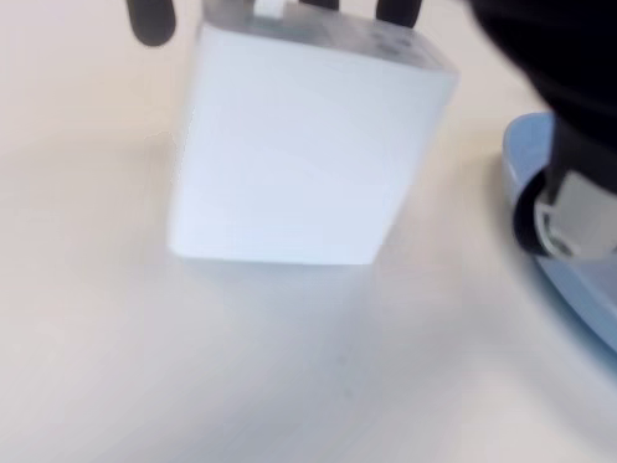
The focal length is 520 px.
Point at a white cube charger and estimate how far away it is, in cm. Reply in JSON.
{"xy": [303, 152], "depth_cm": 11.5}
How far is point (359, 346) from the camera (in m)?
0.119
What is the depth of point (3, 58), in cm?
18.6
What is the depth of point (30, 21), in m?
0.217
